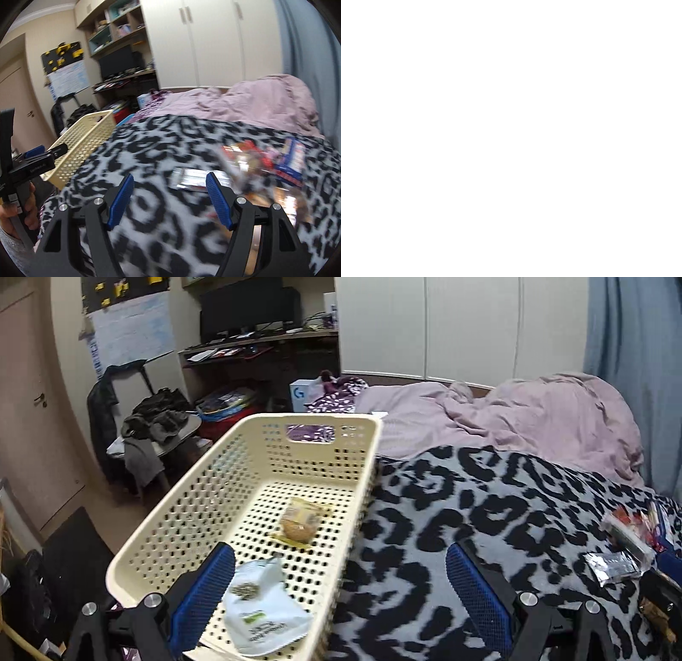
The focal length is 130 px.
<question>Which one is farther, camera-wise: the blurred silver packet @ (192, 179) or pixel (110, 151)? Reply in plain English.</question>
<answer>The farther one is pixel (110, 151).</answer>
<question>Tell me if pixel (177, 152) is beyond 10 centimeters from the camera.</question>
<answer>yes</answer>
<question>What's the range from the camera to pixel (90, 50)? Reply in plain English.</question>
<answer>Close to 166.9 centimeters.</answer>
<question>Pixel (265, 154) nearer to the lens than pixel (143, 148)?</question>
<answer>yes</answer>
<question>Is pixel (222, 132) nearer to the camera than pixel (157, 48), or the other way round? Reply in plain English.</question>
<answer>Pretty sure it's pixel (222, 132).</answer>
